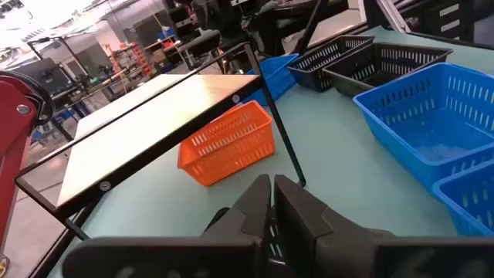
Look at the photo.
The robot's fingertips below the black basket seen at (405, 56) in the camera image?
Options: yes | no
yes
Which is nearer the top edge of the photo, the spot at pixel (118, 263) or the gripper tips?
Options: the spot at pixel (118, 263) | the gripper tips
the gripper tips
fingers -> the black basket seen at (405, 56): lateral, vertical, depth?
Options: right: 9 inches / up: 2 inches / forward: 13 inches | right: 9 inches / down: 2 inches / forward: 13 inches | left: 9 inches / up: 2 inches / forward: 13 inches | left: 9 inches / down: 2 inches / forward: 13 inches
right: 9 inches / up: 2 inches / forward: 13 inches
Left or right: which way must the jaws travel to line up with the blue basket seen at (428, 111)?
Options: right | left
right
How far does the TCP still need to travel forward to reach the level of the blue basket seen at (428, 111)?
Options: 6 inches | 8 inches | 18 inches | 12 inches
8 inches
